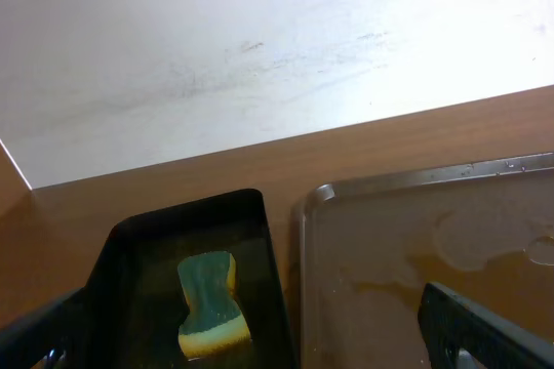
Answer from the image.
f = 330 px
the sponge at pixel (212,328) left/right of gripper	left
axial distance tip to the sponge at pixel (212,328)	11.3 cm
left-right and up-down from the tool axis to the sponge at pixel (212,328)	left by 3.5 cm; down by 14.3 cm
